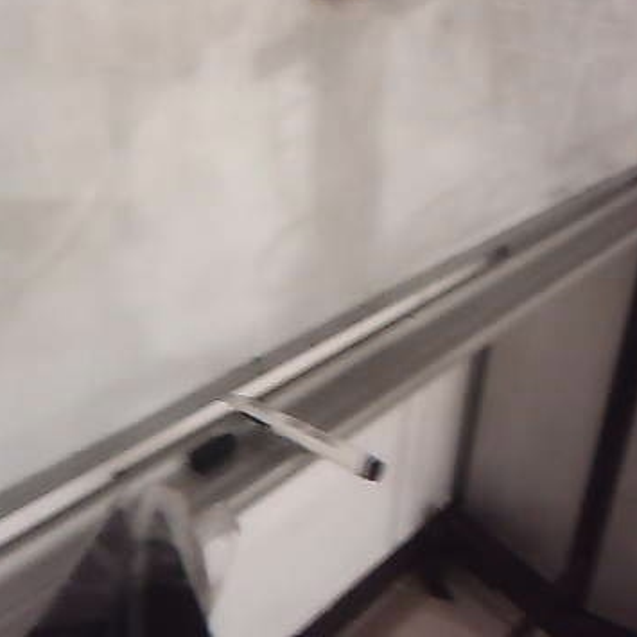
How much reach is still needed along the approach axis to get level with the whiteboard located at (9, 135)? About 29.5 cm along the axis.
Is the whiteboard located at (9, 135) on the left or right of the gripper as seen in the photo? The whiteboard located at (9, 135)? left.
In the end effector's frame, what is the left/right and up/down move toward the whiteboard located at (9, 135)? Move 9.0 cm left and 8.0 cm down.
